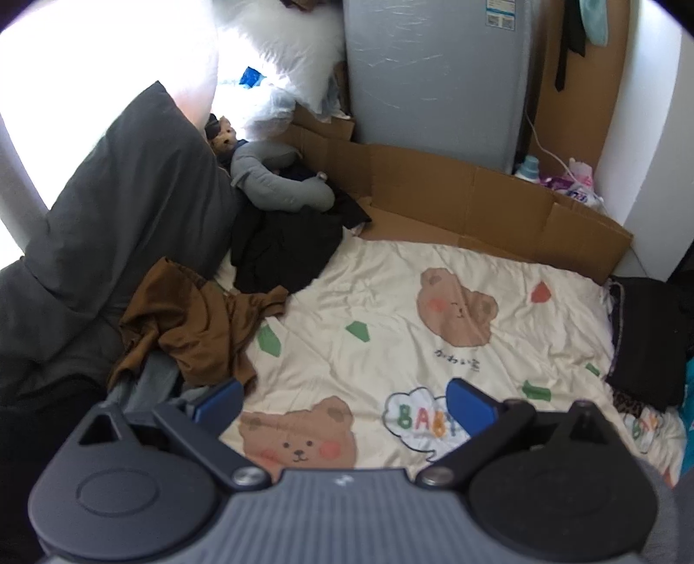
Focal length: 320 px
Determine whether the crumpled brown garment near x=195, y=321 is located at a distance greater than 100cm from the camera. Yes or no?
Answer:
No.
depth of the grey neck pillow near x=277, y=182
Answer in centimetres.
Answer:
71.1cm.
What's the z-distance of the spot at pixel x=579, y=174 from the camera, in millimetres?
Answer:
685mm.
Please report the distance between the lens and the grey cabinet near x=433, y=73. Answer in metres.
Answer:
0.584m.
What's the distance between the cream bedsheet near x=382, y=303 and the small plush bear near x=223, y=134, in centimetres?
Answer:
59.4cm.
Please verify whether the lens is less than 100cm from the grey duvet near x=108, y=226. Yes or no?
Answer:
Yes.
